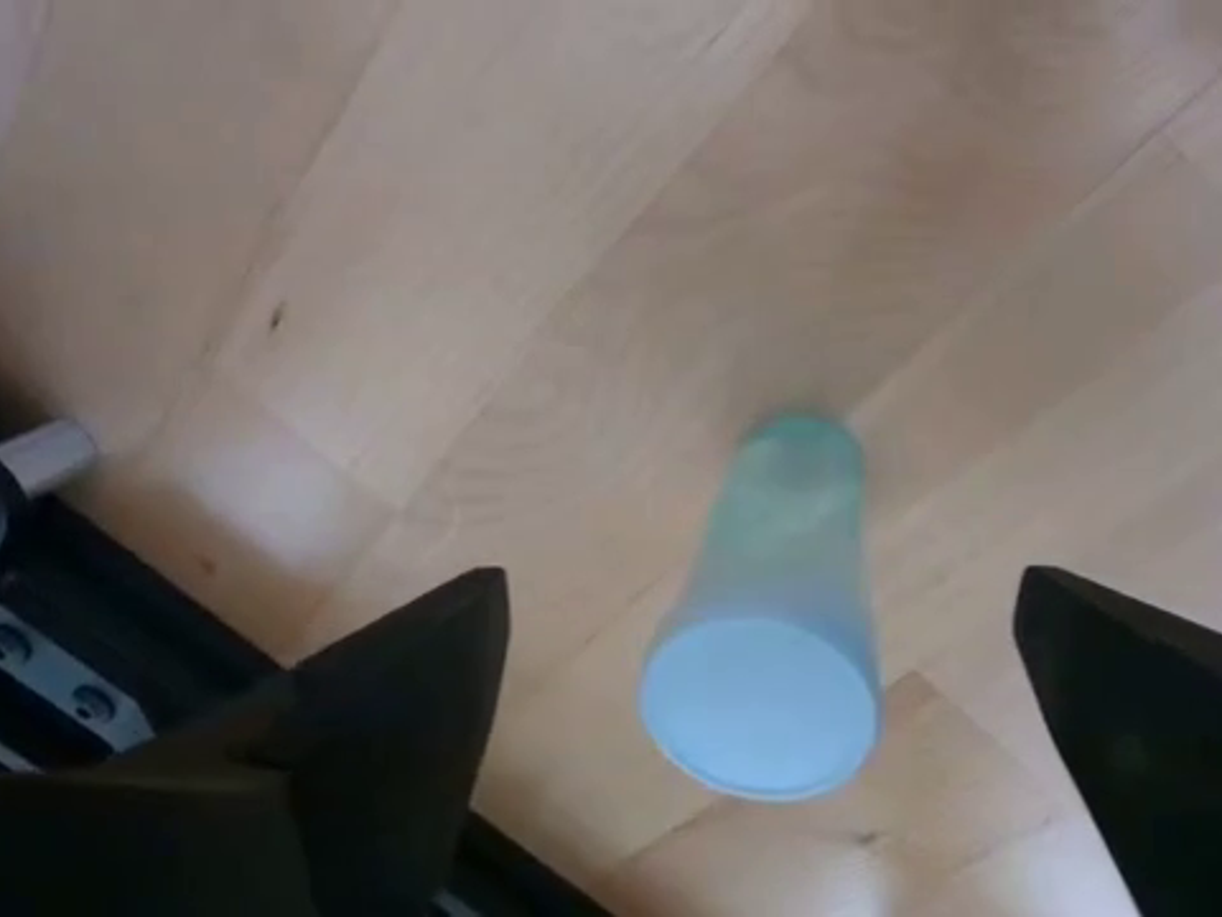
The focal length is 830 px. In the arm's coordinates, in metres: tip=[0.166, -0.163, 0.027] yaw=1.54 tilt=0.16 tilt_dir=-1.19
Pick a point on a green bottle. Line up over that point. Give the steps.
Green bottle: pixel (775, 612)
Where the gripper would land: (750, 609)
Offset right in the image ≈ 0.004 m
Offset up in the image ≈ 0.013 m
Image right, in the arm's axes = (cos(yaw), sin(yaw)) = (cos(1.54), sin(1.54)) = (0.031, 1.000)
Image up, in the arm's axes = (-sin(yaw), cos(yaw)) = (-1.000, 0.031)
Move = offset right * image right + offset up * image up = 0.004 * (0.031, 1.000) + 0.013 * (-1.000, 0.031) = (-0.013, 0.004) m
New position = tip + move = (0.166, -0.163) + (-0.013, 0.004) = (0.153, -0.159) m
Length of the move = sqrt((-0.013)^2 + 0.004^2) = 0.014 m
Lined up before moving (within 0.02 m)? 0.014 < 0.02, so yes
